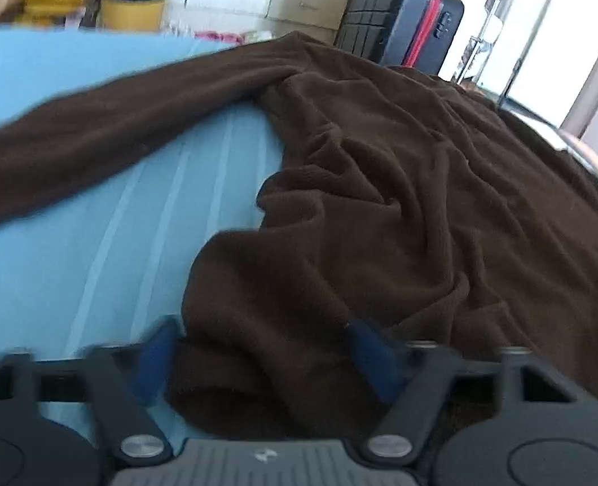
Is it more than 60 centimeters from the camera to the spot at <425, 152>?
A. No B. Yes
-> A
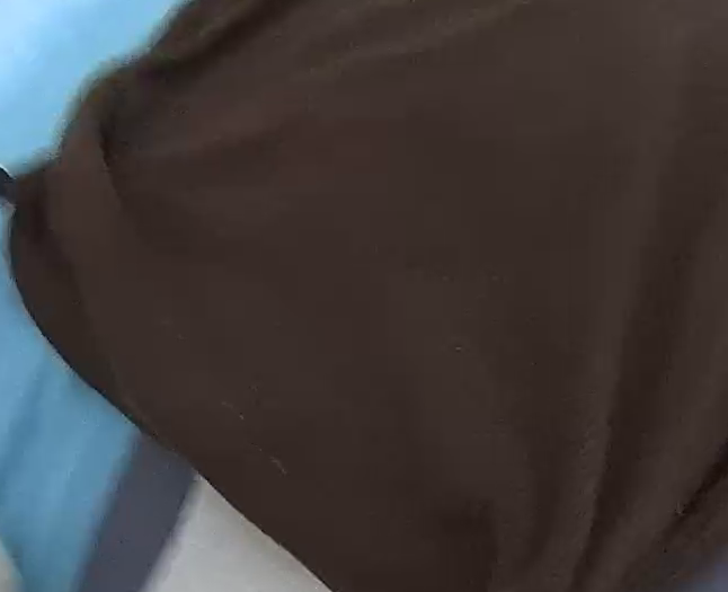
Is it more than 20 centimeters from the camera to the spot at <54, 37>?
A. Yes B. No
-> A
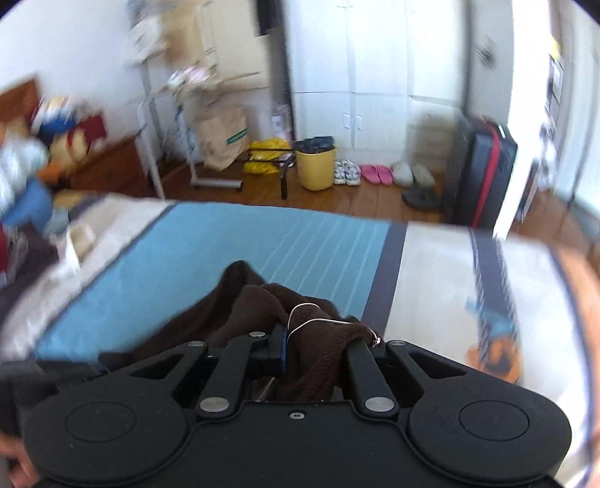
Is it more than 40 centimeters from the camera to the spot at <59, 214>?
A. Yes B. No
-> A
